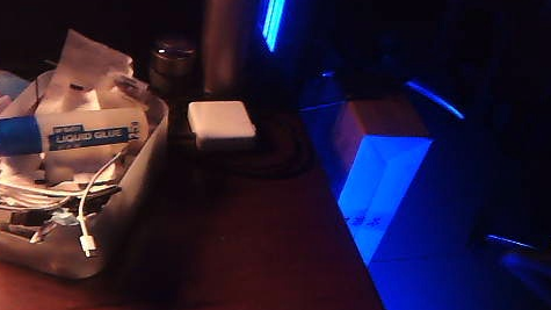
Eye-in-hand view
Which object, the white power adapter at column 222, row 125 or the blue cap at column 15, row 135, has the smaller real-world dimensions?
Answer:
The blue cap.
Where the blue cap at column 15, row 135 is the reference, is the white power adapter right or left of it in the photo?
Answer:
Right.
